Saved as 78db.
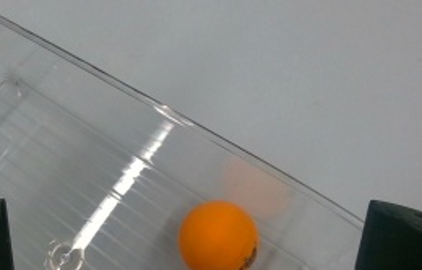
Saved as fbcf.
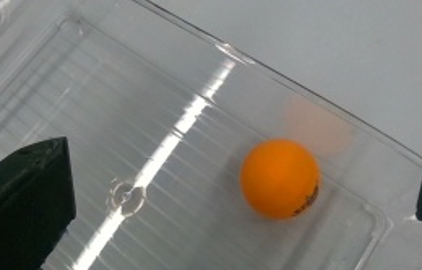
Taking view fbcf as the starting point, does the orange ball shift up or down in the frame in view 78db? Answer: down
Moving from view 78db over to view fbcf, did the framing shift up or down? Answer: down
